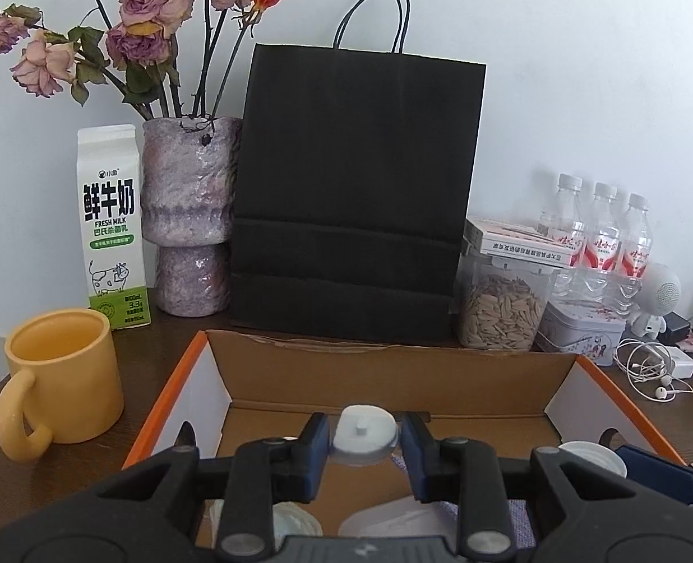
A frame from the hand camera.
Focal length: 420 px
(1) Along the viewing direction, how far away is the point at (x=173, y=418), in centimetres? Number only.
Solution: 22.8
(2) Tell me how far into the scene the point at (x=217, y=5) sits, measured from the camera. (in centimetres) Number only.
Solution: 32.4
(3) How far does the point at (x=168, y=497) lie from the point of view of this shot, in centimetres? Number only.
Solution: 6.9
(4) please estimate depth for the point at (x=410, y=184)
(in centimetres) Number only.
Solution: 43.4
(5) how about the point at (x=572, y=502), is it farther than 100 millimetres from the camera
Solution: Nope
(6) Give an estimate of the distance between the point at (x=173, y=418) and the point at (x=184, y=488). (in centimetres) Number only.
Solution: 17.2
